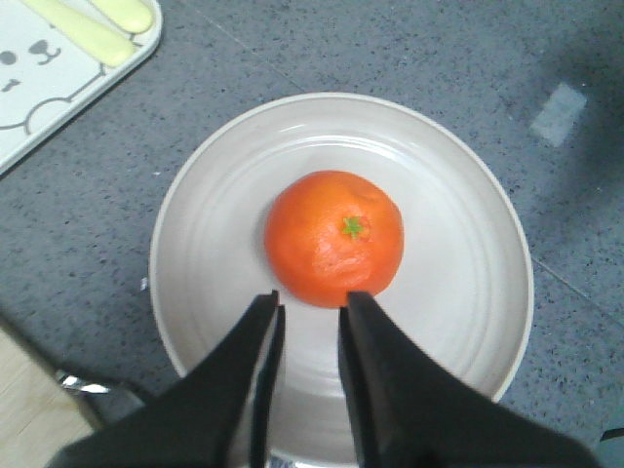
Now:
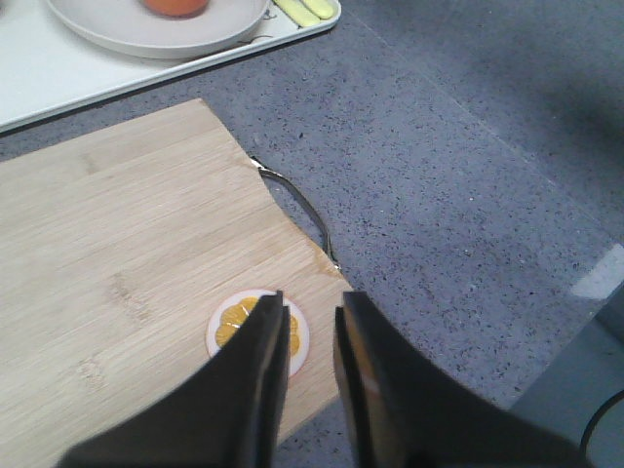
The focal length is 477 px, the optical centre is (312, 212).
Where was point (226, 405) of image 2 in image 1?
on the gripper
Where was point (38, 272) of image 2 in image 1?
out of view
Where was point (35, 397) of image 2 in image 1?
out of view
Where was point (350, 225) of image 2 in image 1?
hidden
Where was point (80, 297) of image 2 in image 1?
out of view
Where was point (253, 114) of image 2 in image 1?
[58, 271]
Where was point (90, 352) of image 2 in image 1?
out of view
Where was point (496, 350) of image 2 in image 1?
out of view
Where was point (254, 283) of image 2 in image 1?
out of view
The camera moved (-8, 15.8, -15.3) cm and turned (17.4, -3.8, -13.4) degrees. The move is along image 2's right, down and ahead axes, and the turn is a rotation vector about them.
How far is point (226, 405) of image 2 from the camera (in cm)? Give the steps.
In image 1: it moves with the camera, so can't triangulate
Estimated depth ≈ 7.0 cm
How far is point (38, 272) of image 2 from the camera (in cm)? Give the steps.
In image 1: out of view, so can't triangulate
Estimated depth ≈ 27.7 cm
